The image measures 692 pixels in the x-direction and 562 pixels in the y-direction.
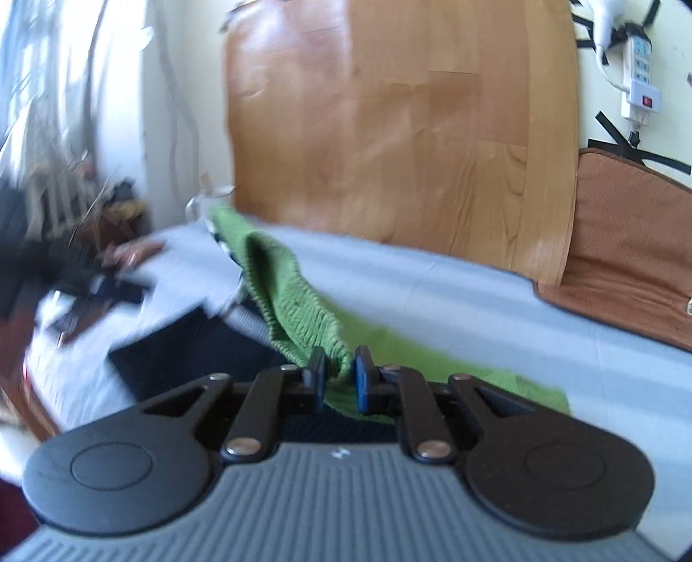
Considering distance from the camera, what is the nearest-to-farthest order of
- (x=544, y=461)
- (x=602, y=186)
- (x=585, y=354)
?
1. (x=544, y=461)
2. (x=585, y=354)
3. (x=602, y=186)

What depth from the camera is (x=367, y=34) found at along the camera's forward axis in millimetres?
500

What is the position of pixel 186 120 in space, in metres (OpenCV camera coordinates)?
(-0.462, -0.486, 0.832)

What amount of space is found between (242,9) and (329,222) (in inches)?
25.27

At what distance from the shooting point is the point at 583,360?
0.923 feet

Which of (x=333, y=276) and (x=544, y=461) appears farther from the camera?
(x=333, y=276)

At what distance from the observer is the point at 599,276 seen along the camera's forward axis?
1.406 ft

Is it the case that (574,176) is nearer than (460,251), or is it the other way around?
(574,176)

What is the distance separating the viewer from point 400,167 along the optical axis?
594mm

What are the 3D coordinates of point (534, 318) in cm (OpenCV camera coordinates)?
(25.9, 5.2, 36.7)

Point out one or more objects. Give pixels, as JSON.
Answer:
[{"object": "brown cushion", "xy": [627, 247]}, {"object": "power strip", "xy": [640, 82]}, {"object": "garment", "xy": [294, 303]}]

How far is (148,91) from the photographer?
73.5 cm

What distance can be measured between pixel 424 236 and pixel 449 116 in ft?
0.786

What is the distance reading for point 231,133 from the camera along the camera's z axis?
2.548 ft

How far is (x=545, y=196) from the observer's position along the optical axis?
45.4cm

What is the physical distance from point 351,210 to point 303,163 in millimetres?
161

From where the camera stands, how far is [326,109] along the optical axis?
61.6 cm

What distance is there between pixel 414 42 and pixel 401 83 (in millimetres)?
91
